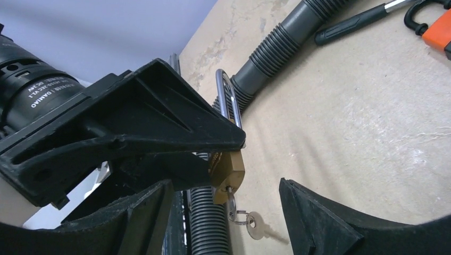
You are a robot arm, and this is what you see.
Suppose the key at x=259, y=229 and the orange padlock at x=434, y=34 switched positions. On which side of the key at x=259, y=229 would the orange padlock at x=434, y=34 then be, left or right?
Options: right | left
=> left
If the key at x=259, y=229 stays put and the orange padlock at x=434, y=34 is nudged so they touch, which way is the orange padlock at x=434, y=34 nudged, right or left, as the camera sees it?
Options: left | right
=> left
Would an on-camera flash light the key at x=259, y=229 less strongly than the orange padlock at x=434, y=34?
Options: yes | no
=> yes
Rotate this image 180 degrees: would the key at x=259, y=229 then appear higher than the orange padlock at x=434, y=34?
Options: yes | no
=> yes
